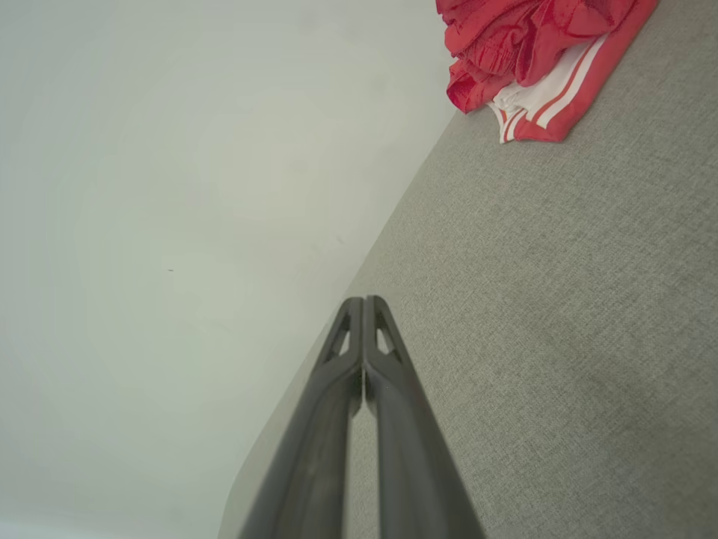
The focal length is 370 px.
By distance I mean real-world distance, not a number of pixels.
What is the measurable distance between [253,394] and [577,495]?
74.0 cm

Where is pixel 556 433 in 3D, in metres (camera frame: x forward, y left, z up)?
(0.159, -0.092, -0.077)

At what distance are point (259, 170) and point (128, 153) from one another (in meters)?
0.199

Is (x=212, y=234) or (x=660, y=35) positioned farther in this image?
(x=212, y=234)

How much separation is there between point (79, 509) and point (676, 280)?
1196 mm

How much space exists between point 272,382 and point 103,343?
1.096 feet

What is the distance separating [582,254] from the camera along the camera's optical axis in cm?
18.7

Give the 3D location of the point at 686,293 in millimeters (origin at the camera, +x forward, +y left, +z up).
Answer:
(136, -132, -9)

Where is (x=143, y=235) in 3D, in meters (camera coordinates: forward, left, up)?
(0.641, 0.368, 0.058)

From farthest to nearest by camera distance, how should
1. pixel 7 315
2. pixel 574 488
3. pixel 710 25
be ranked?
pixel 7 315 > pixel 710 25 > pixel 574 488

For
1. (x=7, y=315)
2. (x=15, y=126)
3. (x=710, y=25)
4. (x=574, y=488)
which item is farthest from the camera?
(x=7, y=315)

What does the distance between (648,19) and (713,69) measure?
76 mm

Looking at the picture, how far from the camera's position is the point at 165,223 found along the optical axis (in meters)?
0.635

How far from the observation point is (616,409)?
0.142 m

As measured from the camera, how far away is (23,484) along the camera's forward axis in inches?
30.10

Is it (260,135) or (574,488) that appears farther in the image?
(260,135)

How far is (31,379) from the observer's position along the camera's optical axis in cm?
70.5

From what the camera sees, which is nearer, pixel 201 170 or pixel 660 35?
pixel 660 35

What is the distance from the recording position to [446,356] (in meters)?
0.251

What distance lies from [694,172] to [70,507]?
48.21 inches

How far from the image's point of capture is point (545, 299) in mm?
195

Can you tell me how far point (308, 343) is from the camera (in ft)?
2.437

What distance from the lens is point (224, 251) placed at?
660mm
